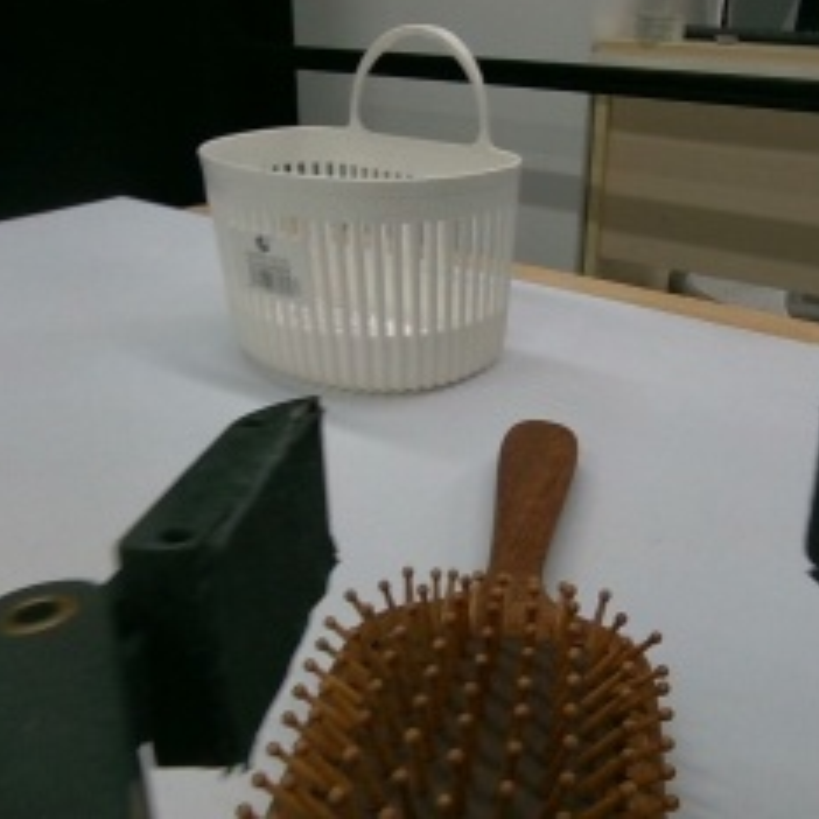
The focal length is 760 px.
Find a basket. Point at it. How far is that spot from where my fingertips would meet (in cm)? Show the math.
Where the fingertips would meet: pixel (565, 443), depth ≈ 11.2 cm
Basket: pixel (365, 215), depth ≈ 31.2 cm
Forward = object depth − fingertip depth = 31.2 − 11.2 = 20.0 cm
Right of the fingertips ≈ -6.6 cm
Down from the fingertips ≈ -8.2 cm
Total distance = √(forward² + right² + down²) = √(20.0² + (-6.6)² + (-8.2)²) = 22.6 cm
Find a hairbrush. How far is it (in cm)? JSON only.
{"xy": [484, 708], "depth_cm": 15.4}
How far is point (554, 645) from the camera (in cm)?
16.9
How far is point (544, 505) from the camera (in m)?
0.257
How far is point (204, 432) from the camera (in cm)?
32.3
